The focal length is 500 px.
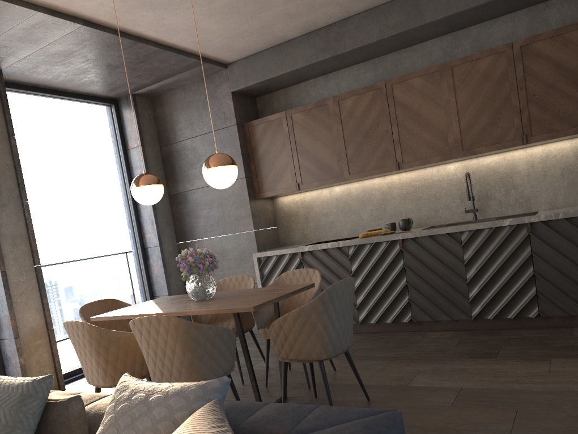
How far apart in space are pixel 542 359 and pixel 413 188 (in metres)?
2.27

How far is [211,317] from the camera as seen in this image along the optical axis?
170 inches

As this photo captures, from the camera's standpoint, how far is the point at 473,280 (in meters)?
4.42

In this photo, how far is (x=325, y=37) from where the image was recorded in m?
5.09

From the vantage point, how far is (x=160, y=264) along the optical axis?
5.99m

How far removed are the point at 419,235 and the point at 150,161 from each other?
3349 millimetres

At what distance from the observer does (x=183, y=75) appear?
18.6ft

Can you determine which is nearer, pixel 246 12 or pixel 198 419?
pixel 198 419

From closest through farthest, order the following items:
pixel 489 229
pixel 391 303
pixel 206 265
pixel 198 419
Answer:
pixel 198 419 < pixel 206 265 < pixel 489 229 < pixel 391 303

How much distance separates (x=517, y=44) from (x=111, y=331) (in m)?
3.92

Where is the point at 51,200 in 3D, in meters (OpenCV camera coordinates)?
(-2.45, -0.17, 5.20)

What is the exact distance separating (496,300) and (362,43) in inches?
105

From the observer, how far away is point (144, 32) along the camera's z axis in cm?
454

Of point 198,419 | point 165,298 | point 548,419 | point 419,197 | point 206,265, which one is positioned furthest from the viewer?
point 419,197

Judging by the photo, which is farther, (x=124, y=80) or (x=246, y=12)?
(x=124, y=80)

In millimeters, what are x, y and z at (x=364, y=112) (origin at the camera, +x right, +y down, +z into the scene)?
(750, -1032, 5076)

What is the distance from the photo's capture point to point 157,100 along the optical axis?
20.5ft

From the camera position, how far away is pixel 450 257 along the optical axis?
178 inches

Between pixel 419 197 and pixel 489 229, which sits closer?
pixel 489 229

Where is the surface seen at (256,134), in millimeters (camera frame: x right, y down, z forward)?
(-360, -917, 5736)

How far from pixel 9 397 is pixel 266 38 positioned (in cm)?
419

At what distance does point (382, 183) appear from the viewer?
17.7 ft

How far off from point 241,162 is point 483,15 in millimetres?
2767
